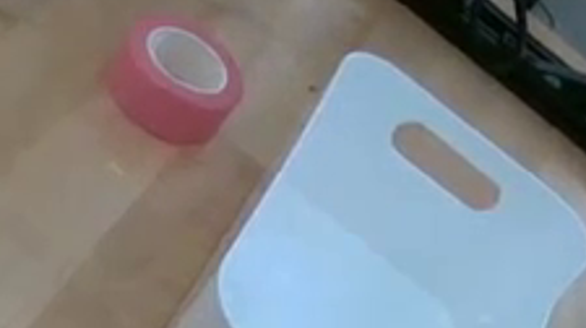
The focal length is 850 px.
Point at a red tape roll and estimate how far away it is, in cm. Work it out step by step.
Position in the image: (175, 79)
Endpoints: (124, 55), (234, 109)
Apparent size = √((234 - 124)² + (109 - 55)²) = 123 px
Physical size ≈ 5.6 cm
Distance = focal length × physical size / apparent size = 850 × 5.6 / 123 = 38.7 cm
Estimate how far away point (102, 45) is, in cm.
40.8
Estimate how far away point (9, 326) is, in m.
0.286
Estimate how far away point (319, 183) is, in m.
0.403
